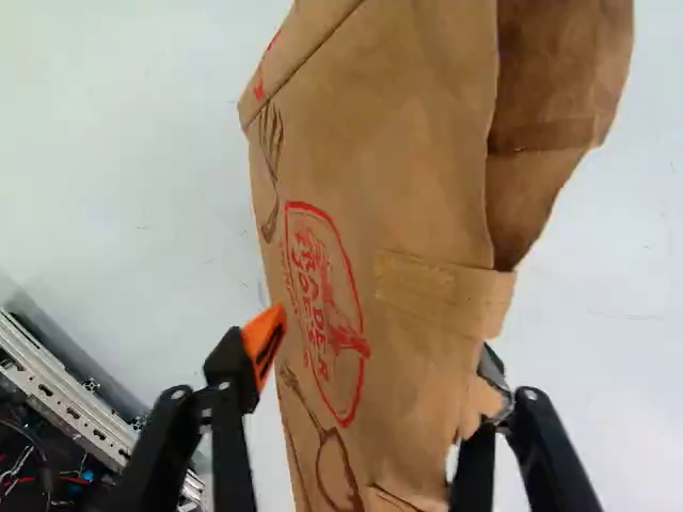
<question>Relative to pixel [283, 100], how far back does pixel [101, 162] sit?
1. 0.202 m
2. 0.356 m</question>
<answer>1.</answer>
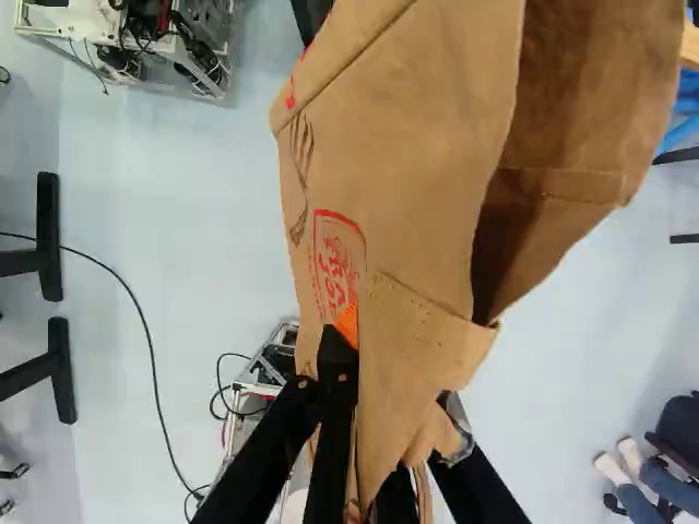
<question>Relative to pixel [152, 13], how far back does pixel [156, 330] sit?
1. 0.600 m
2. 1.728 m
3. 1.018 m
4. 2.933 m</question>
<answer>1.</answer>
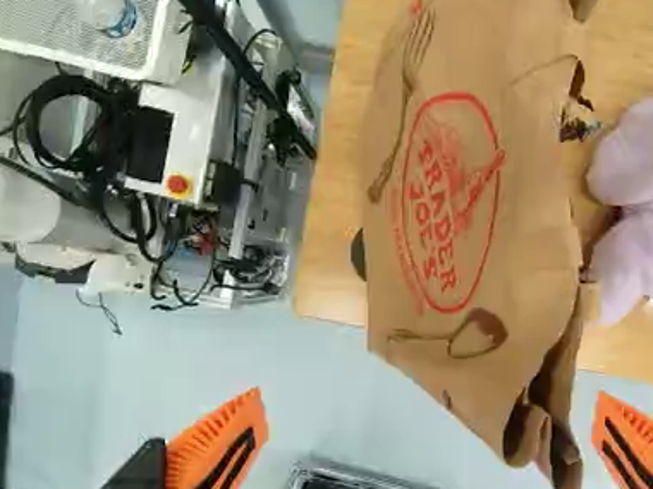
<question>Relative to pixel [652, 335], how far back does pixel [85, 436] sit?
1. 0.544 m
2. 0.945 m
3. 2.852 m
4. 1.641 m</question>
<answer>2.</answer>
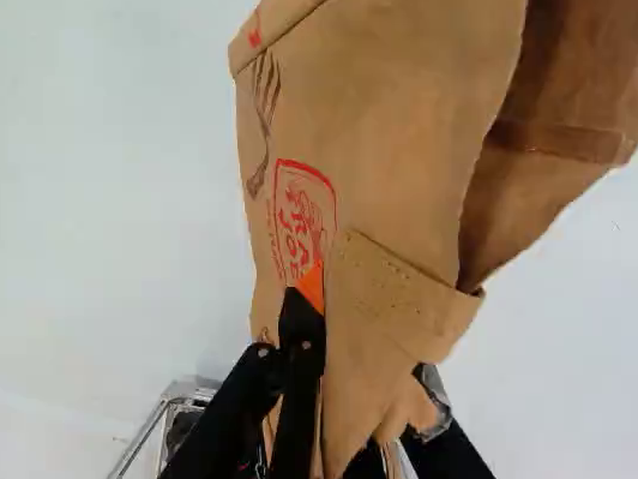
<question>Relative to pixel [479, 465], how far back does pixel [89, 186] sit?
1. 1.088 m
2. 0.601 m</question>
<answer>2.</answer>
